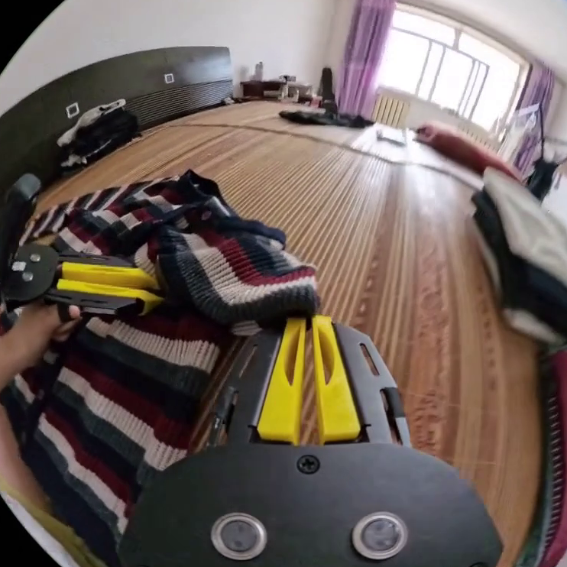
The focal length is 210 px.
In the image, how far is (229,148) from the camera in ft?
2.120

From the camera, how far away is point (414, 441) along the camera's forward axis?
14.5 cm

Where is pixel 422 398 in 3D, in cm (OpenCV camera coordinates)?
(14.5, 12.3, 17.7)

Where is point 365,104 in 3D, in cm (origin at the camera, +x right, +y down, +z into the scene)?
(138.3, -334.7, 297.4)

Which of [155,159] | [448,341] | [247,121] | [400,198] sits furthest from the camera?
[247,121]

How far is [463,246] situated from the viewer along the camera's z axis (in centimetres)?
33.7

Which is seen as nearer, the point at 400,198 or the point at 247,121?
the point at 400,198

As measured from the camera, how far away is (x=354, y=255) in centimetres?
33.3

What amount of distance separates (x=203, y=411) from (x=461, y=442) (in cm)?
27.2

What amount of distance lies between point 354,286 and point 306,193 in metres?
0.275

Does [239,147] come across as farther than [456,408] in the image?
Yes

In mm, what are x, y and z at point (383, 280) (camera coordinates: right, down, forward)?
(147, -6, 295)

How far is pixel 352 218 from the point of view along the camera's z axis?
0.403m

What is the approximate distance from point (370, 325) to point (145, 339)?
0.270m

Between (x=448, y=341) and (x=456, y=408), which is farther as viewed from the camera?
(x=448, y=341)

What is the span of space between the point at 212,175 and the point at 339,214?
0.347 m

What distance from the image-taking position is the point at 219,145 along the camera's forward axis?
671 millimetres

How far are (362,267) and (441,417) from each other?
232 mm

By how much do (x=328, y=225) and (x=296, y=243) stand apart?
8.6cm

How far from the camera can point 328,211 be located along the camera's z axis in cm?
41.8

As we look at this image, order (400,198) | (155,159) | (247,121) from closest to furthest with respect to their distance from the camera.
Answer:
(400,198)
(155,159)
(247,121)

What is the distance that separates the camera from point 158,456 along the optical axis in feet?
0.487

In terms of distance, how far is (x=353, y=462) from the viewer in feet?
0.131
